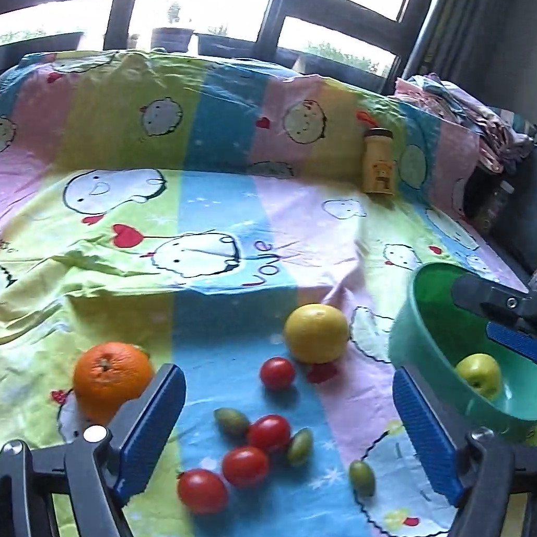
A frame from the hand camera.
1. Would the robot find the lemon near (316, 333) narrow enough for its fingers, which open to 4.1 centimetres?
no
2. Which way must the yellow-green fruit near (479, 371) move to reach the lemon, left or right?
left
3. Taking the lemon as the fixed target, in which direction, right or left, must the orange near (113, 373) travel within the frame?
right
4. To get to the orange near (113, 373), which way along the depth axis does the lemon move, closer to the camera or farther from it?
closer
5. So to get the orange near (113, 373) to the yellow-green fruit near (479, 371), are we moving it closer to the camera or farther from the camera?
farther
